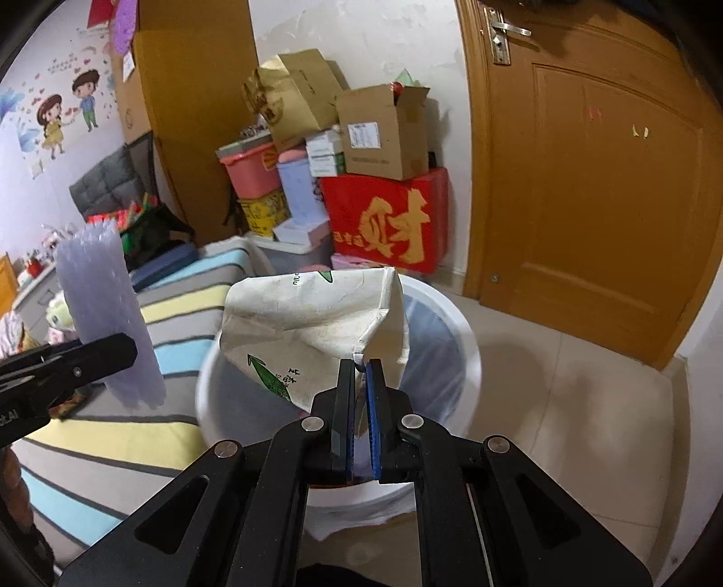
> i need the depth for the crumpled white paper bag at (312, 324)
123 millimetres
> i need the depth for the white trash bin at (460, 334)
206 millimetres
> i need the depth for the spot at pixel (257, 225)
1077 millimetres
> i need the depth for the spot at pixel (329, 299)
116 millimetres
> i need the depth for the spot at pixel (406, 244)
827 millimetres
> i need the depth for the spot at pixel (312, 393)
116 millimetres
